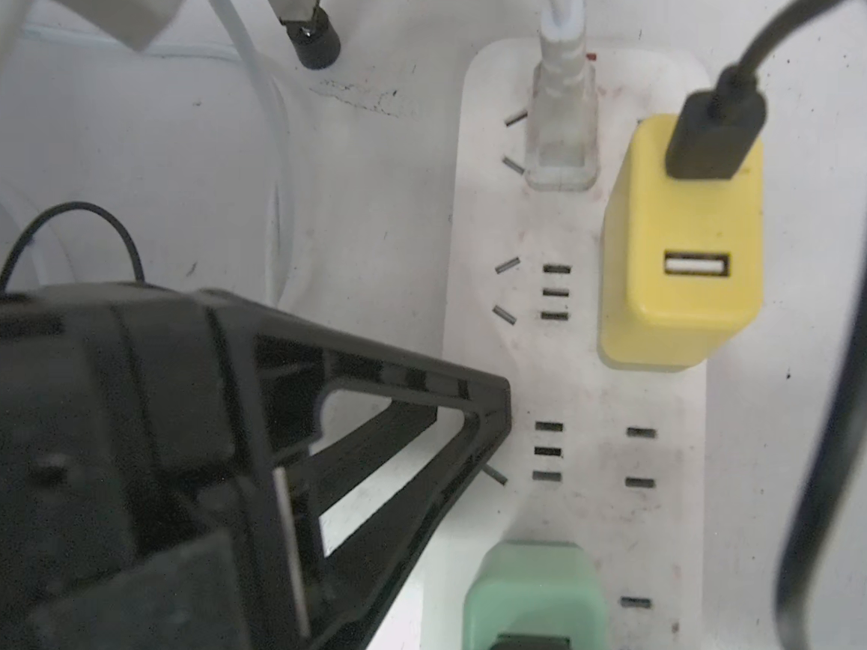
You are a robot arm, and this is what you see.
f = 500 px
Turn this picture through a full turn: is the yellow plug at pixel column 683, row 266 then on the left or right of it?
right
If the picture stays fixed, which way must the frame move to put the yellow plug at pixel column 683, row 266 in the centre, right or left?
right
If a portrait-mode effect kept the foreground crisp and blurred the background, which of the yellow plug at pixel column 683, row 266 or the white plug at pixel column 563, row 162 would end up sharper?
the yellow plug
